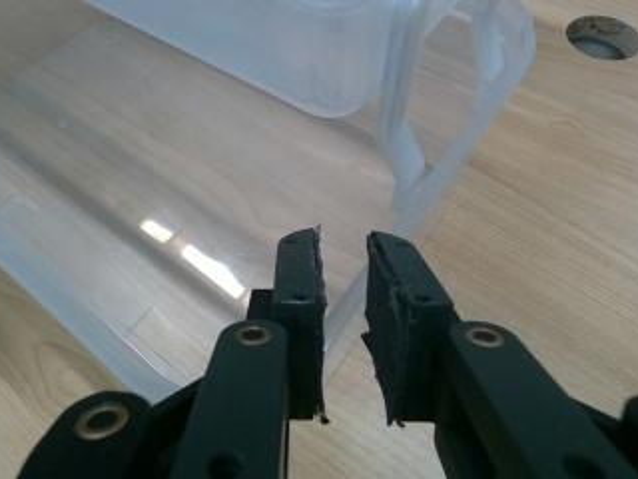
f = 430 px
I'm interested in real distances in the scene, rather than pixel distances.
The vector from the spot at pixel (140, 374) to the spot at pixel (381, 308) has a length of 15.6 cm.
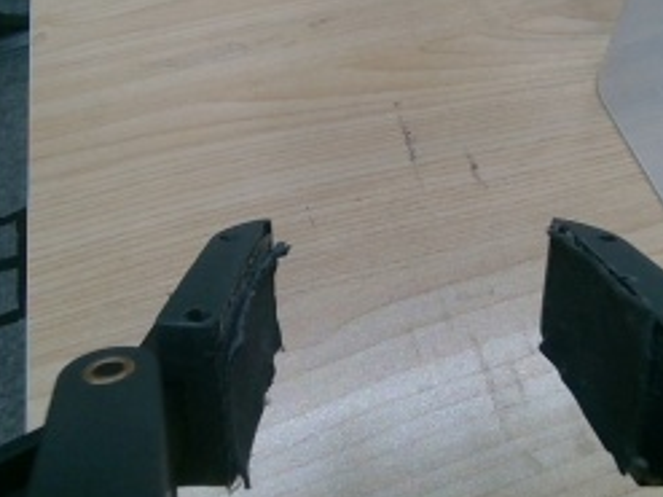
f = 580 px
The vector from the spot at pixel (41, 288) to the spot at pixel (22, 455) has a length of 16.3 cm.
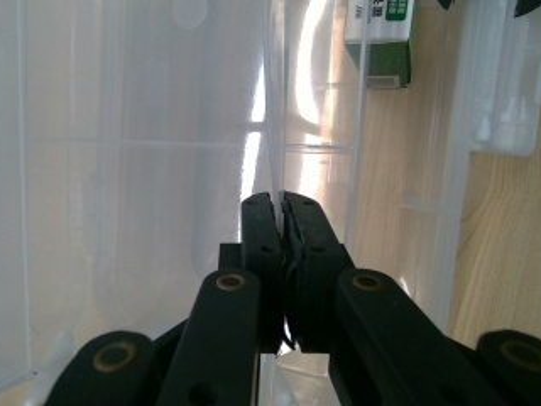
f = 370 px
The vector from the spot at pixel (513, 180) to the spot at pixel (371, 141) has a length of 8.6 cm.
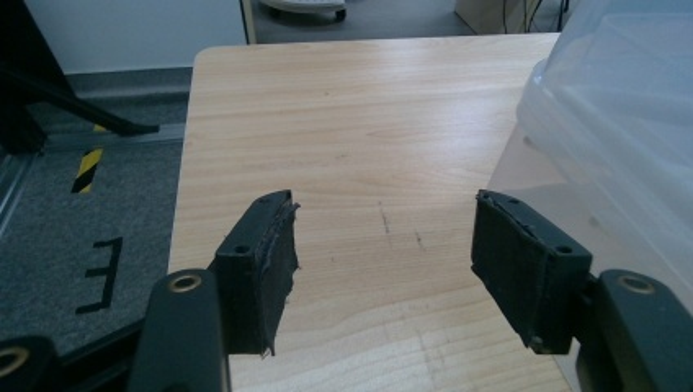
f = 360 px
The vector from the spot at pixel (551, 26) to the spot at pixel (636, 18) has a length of 198.3 cm.
